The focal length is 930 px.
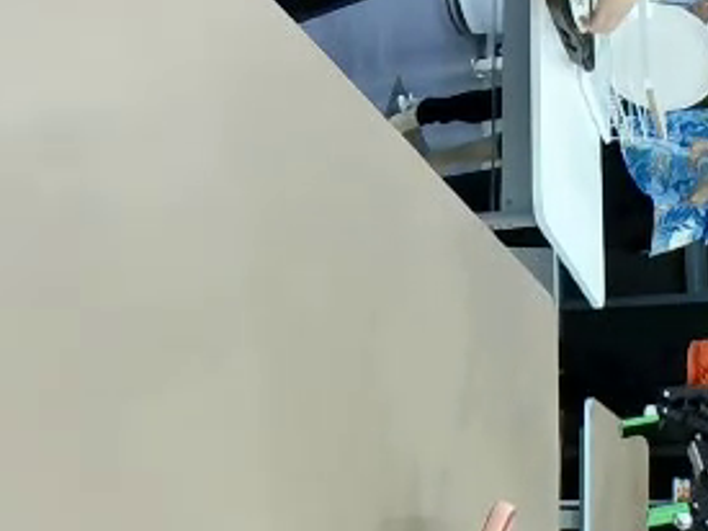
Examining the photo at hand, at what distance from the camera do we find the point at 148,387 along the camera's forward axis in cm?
45.0

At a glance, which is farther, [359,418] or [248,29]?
[359,418]

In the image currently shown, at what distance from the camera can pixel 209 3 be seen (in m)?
0.529

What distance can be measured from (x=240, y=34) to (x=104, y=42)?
0.136 m

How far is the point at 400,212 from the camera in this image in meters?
0.788

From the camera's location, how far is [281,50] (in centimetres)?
61.0

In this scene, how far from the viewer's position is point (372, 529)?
68.2 centimetres

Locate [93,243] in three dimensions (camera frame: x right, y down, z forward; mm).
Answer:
(-120, -12, 423)

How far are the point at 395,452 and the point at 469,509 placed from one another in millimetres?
206

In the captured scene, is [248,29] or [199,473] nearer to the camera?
[199,473]

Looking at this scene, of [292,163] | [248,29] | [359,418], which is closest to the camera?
[248,29]

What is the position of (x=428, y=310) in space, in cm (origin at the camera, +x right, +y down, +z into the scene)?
(6.6, 4.0, 83.1)

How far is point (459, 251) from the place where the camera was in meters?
0.931

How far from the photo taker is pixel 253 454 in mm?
537

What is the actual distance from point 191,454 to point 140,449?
0.143 ft

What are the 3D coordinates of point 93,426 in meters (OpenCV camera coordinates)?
(-0.119, 0.070, 0.409)

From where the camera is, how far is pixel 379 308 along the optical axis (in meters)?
0.732

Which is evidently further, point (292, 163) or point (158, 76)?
point (292, 163)

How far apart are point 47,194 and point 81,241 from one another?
0.030 metres

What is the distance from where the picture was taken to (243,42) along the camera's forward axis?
562 mm

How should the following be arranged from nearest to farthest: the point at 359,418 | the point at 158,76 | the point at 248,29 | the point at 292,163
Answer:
the point at 158,76 → the point at 248,29 → the point at 292,163 → the point at 359,418

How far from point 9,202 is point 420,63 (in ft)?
8.839

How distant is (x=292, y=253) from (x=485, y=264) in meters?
0.457
